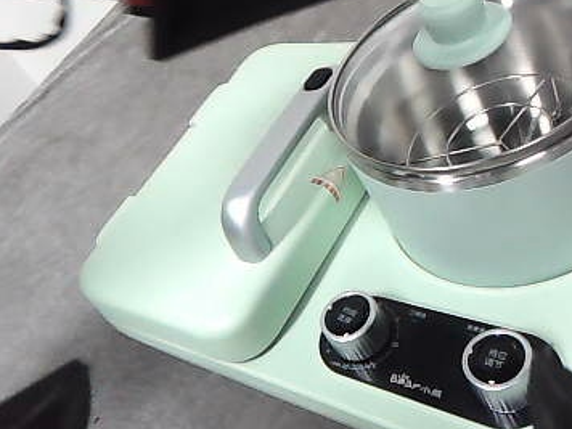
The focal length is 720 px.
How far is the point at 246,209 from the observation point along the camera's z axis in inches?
16.20

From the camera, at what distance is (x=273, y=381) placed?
40.6cm

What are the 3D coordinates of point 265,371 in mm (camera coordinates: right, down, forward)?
(-11, 89, 412)

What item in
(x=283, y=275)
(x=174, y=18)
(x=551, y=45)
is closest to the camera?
(x=174, y=18)

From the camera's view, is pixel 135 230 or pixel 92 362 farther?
pixel 92 362

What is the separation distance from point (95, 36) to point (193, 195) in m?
0.598

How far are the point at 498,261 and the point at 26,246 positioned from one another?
1.689 feet

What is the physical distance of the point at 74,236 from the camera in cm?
69.8

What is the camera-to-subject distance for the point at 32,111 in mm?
934

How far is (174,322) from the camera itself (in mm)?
431

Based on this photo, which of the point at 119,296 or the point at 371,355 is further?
the point at 119,296

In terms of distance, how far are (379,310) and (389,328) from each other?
0.012 meters

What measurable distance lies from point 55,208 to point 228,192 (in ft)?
1.275

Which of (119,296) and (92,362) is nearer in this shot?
(119,296)

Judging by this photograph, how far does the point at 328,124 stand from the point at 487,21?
142 mm

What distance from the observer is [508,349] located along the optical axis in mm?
330

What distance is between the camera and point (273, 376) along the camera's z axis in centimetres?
40.7

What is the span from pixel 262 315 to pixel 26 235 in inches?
16.25

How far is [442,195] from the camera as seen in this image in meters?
0.334

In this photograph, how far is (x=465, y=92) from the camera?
371 millimetres

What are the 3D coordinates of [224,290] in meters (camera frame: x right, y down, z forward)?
(-0.036, 0.044, 0.424)

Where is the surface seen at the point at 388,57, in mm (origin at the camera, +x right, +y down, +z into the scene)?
(57, -89, 405)

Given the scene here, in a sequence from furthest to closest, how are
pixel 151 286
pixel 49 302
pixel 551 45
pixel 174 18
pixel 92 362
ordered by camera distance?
1. pixel 49 302
2. pixel 92 362
3. pixel 151 286
4. pixel 551 45
5. pixel 174 18
